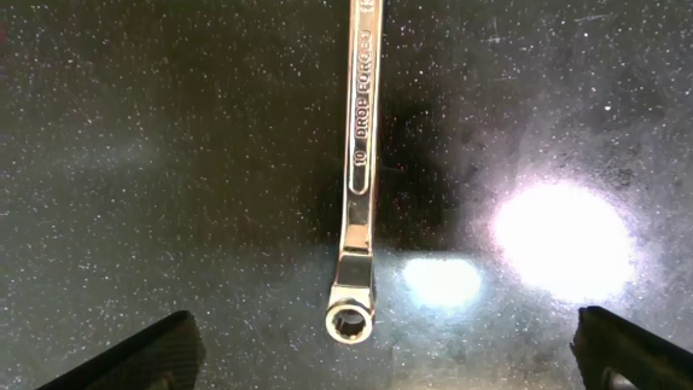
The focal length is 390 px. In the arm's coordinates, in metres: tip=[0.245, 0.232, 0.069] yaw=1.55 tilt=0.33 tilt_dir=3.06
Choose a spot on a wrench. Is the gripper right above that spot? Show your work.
Wrench: pixel (360, 153)
Where the gripper would land: (385, 260)
Gap right in the image ≈ -0.010 m
Gap up in the image ≈ 0.042 m
Image right, in the arm's axes = (cos(yaw), sin(yaw)) = (cos(1.55), sin(1.55)) = (0.021, 1.000)
Image up, in the arm's axes = (-sin(yaw), cos(yaw)) = (-1.000, 0.021)
Move = gap right × image right + gap up × image up = -0.010 × (0.021, 1.000) + 0.042 × (-1.000, 0.021) = (-0.042, -0.009) m
Goal = tip + move = (0.245, 0.232) + (-0.042, -0.009) = (0.203, 0.223) m
Length of the move = √((-0.042)² + (-0.009)²) = 0.043 m
Lined up (within 0.02 m)? 0.043 ≥ 0.02, so no
